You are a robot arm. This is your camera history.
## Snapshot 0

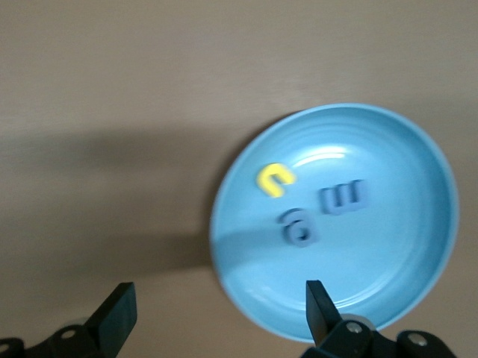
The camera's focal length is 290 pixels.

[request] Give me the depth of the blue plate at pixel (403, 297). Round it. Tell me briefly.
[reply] About 25 cm.
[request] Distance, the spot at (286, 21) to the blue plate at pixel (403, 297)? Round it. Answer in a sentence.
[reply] They're about 25 cm apart.
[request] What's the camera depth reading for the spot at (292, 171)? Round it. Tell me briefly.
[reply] 23 cm from the camera.
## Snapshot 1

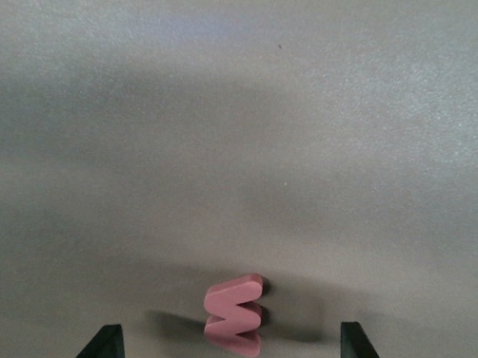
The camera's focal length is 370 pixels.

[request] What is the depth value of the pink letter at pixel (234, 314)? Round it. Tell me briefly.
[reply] Somewhere near 15 cm.
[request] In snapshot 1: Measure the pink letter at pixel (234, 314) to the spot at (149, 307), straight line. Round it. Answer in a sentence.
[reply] It's about 4 cm.
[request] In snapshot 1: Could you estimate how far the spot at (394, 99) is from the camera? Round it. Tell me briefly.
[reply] About 14 cm.
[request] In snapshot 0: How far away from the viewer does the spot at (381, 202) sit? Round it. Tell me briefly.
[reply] Around 24 cm.
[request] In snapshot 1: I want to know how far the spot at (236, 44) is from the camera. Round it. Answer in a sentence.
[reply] That's 14 cm.
